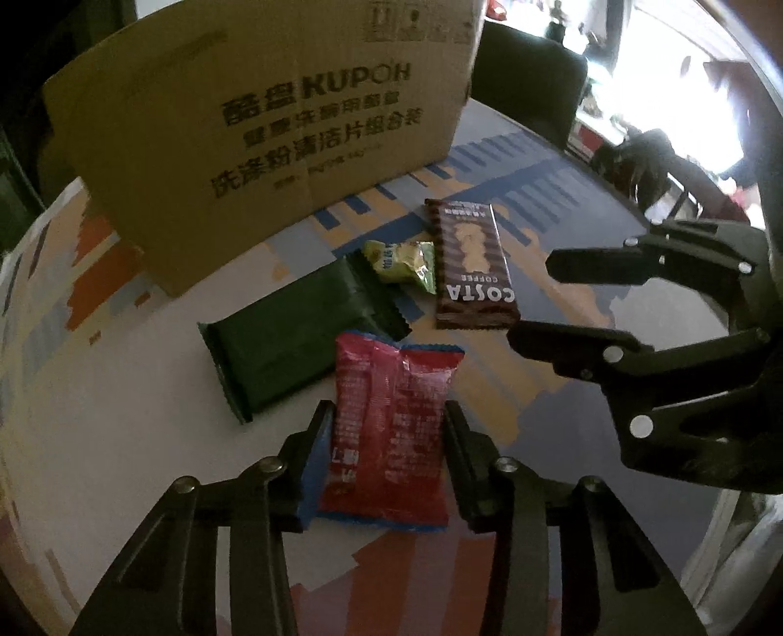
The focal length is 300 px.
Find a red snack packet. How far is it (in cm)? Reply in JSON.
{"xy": [392, 406], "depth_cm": 11.2}
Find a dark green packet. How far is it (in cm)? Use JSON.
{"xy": [289, 343], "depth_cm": 12.7}
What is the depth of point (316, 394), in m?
0.13
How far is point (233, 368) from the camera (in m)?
0.12
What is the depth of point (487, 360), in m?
0.14
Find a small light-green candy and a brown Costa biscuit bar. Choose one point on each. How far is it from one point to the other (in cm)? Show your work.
Small light-green candy: at (404, 260), depth ≈ 14.7 cm
Brown Costa biscuit bar: at (472, 264), depth ≈ 15.7 cm
Difference in the image plane ≈ 3.8 cm
Depth difference = 15.7 − 14.7 = 1.0 cm
Distance = √(difference in the image plane² + depth difference²) = √(3.8² + 1.0²) = 3.9 cm
